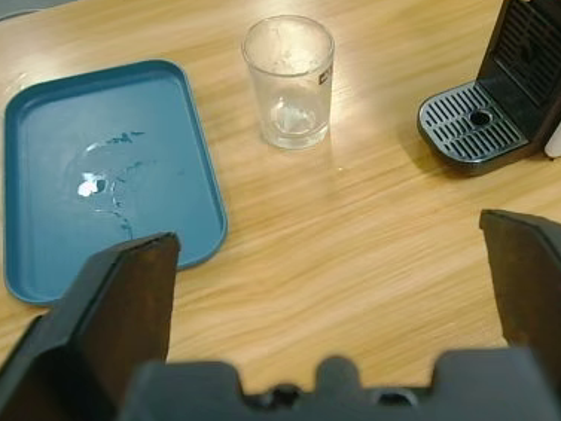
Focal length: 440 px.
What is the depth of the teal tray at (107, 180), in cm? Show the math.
Actual size ≈ 17.5 cm
Opposite edges: (2, 205), (208, 150)
Size in pixels = √((208 − 2)² + (205 − 150)²) = 213 px
Distance from the camera = focal length × actual size / size in pixels = 440 × 17.5 / 213 = 36.2 cm
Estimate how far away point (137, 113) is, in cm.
42.0
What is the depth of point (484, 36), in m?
0.476
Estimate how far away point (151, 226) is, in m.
0.367
